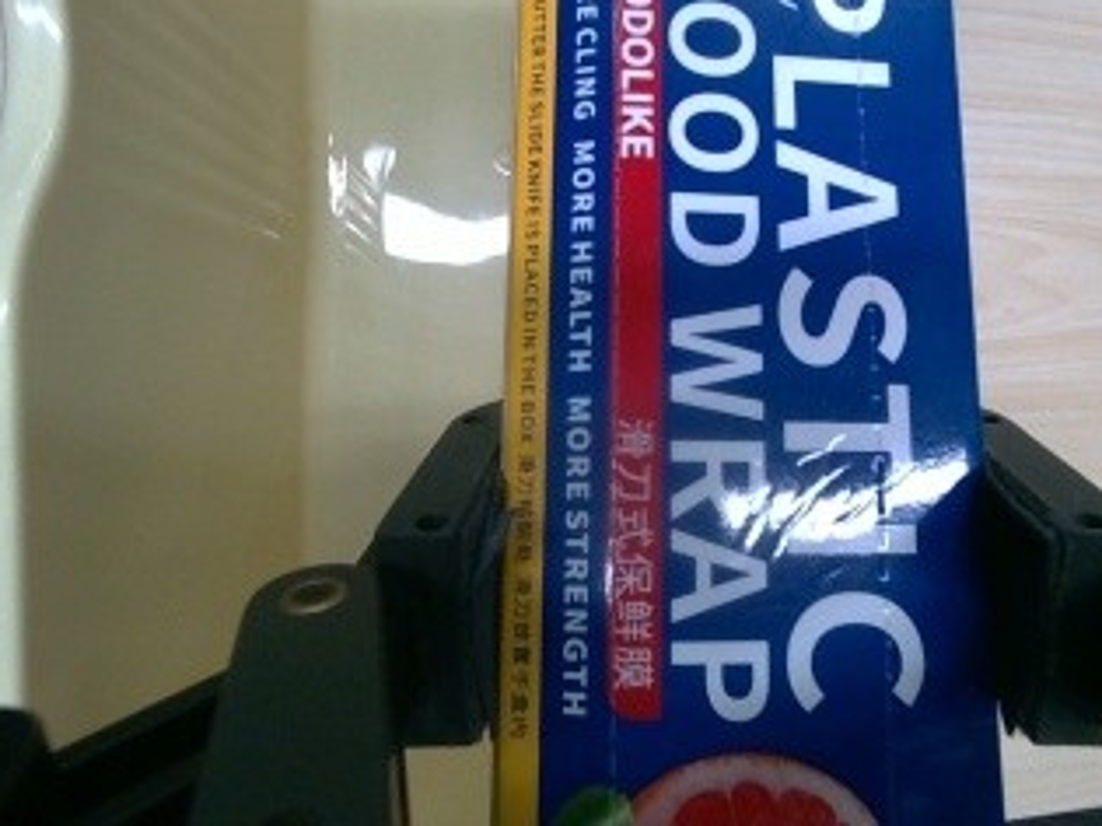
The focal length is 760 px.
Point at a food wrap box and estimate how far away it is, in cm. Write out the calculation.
Location: (743, 659)
Edge pixels: (509, 406), (977, 406)
Size in the image = 977 - 509 = 468 px
Physical size ~ 5.4 cm
Distance = focal length * physical size / size in the image = 760 * 5.4 / 468 = 8.8 cm
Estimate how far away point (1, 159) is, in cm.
12.7
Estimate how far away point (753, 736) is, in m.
0.080
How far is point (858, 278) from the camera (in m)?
0.090
